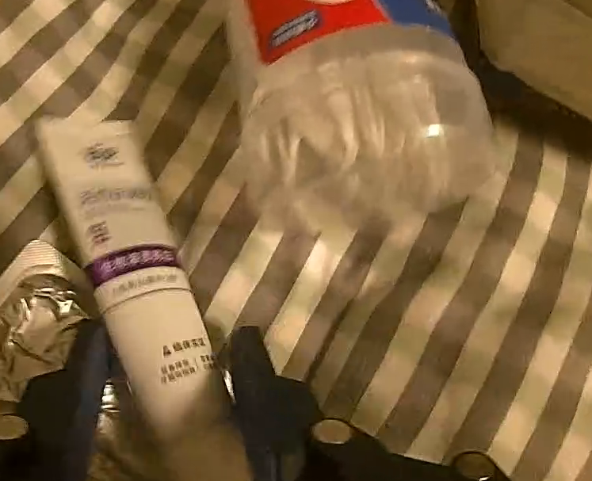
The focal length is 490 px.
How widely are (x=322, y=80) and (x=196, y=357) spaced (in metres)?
0.069

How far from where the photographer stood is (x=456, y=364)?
0.119 m

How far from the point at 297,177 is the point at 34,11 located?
0.346ft

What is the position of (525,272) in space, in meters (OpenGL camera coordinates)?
(0.065, -0.009, -0.127)

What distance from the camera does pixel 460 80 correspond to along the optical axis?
0.108 meters

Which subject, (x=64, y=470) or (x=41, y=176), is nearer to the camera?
(x=64, y=470)

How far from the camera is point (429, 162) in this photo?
4.13 inches

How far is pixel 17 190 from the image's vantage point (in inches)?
4.69

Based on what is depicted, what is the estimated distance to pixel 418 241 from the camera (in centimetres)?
13.5

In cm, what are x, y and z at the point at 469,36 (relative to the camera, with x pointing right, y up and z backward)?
(6.3, 6.7, -15.1)

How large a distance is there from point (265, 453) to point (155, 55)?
12.8 centimetres

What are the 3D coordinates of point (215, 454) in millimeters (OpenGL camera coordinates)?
(-16, -49, -105)

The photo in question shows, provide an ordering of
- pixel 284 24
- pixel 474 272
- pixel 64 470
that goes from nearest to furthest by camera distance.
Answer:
pixel 64 470
pixel 284 24
pixel 474 272

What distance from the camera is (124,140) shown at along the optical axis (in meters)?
0.130

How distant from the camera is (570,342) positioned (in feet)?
0.377

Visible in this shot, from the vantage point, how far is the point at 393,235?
0.138 metres

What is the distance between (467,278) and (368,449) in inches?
2.48

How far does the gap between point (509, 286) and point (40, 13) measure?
16.6 centimetres

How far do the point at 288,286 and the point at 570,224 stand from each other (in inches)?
3.50

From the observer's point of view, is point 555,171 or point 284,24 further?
point 555,171

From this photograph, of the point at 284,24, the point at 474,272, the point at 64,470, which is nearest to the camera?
the point at 64,470

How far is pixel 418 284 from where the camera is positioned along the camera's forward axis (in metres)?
0.130

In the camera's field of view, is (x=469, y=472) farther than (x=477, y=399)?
No
